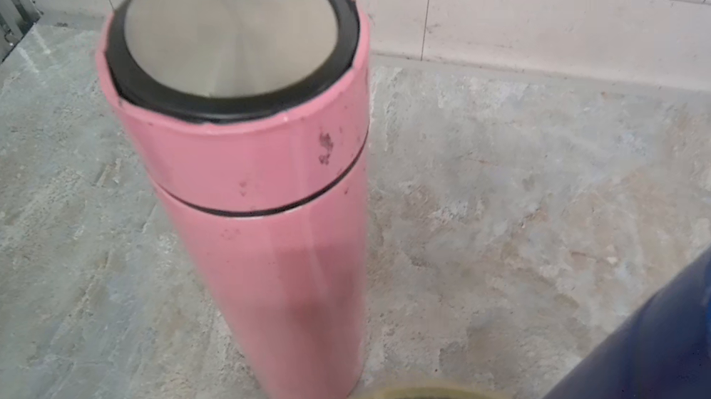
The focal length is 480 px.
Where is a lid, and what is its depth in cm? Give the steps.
Position in the image: (233, 35)
Endpoints: (108, 39), (357, 39)
Size in the image = 357 - 108 = 249 px
Actual size ≈ 5.4 cm
Depth = focal length · actual size / size in the image = 480 · 5.4 / 249 = 10.4 cm
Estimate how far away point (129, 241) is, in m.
0.321
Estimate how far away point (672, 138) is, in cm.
40.8
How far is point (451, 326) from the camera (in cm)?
30.2
